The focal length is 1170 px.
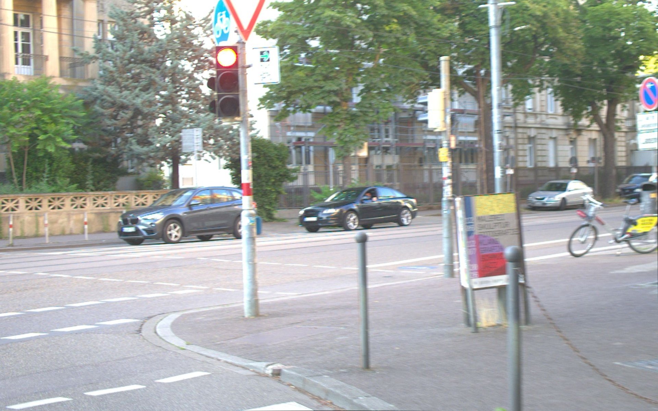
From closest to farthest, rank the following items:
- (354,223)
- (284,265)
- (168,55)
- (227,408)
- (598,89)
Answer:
1. (227,408)
2. (284,265)
3. (354,223)
4. (168,55)
5. (598,89)

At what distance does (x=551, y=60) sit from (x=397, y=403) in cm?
5066

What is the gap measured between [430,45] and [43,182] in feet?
53.1

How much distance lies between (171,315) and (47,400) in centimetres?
584

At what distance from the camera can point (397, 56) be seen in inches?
1831

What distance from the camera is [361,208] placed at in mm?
38173

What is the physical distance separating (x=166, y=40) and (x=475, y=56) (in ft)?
49.8

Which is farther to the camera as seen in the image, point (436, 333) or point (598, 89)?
point (598, 89)

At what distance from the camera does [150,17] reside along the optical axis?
44.5m

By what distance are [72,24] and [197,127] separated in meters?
8.24

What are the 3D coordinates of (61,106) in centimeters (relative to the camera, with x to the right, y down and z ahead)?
(-887, -317, 3926)

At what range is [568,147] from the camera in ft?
260

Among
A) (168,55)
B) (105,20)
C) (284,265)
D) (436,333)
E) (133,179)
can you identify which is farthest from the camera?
(133,179)

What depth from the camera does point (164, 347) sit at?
11.6 meters

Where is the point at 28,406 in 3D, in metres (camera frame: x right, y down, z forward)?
(-2.12, 1.45, 8.35)

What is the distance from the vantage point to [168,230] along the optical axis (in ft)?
106

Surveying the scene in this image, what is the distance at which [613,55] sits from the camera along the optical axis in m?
55.8

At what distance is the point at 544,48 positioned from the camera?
54.7 m

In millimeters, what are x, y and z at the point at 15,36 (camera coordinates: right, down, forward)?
(-11156, -5884, 42159)

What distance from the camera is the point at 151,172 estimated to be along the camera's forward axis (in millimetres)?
49571

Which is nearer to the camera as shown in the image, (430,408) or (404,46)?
(430,408)

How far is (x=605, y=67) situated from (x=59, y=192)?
32.9m

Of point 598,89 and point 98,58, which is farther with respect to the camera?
point 598,89
